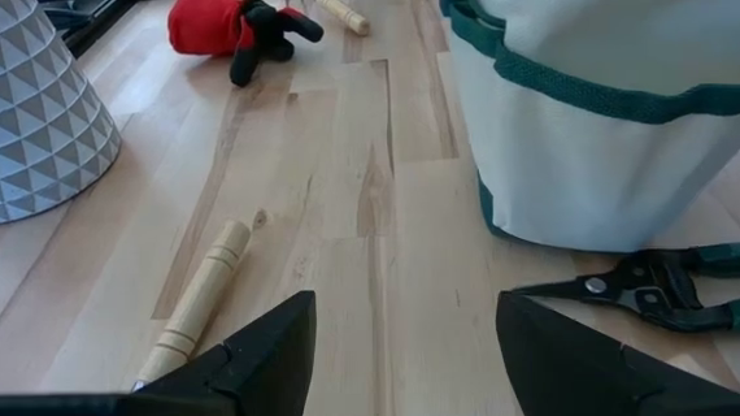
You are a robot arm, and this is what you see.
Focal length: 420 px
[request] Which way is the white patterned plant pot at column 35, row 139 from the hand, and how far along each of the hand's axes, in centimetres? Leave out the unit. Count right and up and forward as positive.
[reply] [-22.6, +2.2, +17.5]
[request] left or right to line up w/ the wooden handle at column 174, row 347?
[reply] left
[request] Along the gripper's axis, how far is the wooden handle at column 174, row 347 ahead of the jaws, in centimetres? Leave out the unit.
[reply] 6.4
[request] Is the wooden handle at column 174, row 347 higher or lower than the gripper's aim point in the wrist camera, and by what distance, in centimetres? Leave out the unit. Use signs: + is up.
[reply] -5.7
